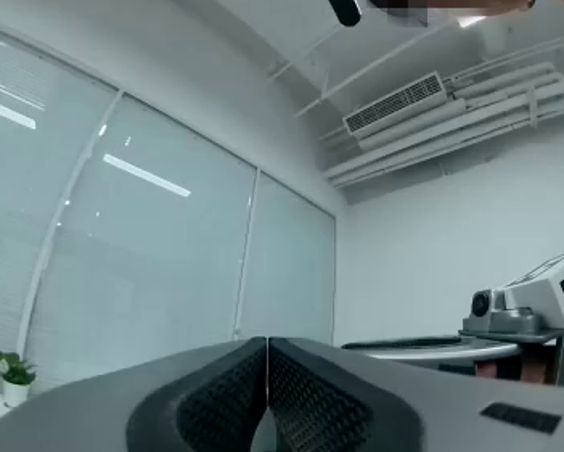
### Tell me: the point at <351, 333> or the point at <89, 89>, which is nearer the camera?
the point at <89, 89>

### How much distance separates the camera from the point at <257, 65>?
around 2.12 meters

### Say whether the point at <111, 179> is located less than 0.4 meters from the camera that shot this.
no

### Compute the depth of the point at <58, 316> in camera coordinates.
around 0.78 meters

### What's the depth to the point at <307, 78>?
around 2.04 meters

